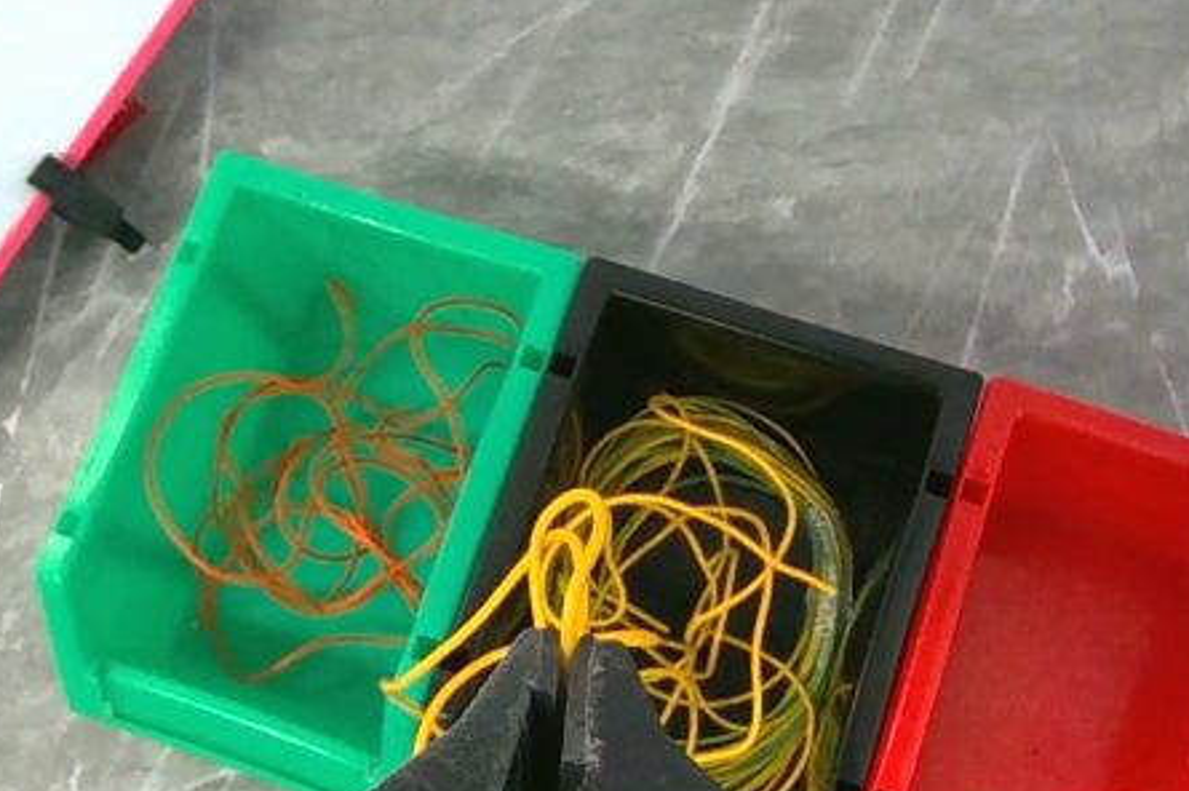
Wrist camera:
Carrying the green plastic bin at (289, 231) to the red plastic bin at (1155, 615) means a horizontal move to the right in the frame.
In image terms, the vertical direction the green plastic bin at (289, 231) must move to reach the red plastic bin at (1155, 615) is down.
